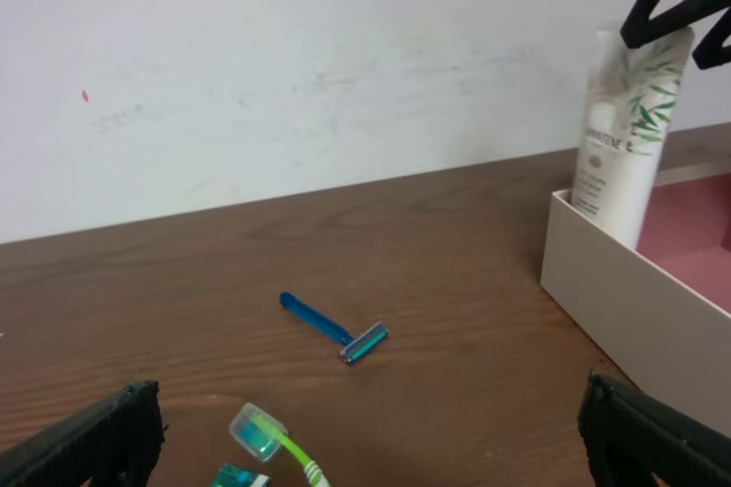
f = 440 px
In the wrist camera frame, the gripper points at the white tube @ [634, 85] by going up.
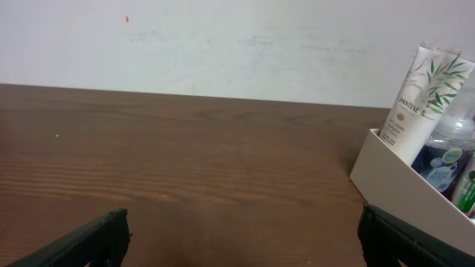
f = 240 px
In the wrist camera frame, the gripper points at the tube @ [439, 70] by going up.
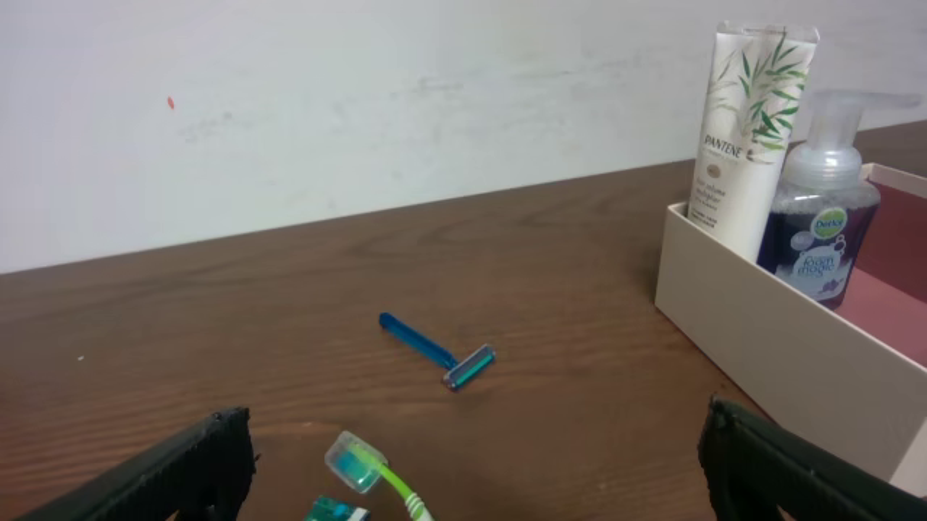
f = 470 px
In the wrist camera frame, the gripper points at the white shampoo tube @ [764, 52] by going up.
